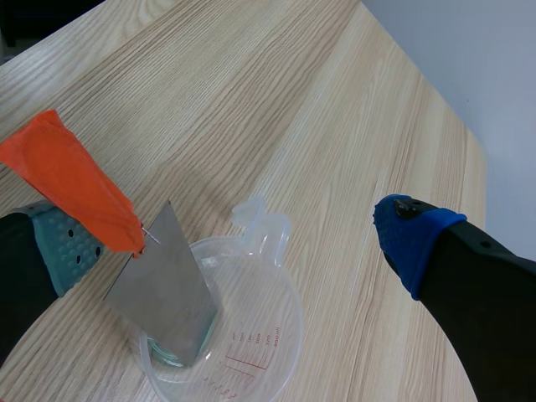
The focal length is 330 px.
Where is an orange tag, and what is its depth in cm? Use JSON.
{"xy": [43, 151], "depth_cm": 8.5}
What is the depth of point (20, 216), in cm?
7.9
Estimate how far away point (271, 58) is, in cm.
38.5
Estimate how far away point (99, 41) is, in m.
0.27
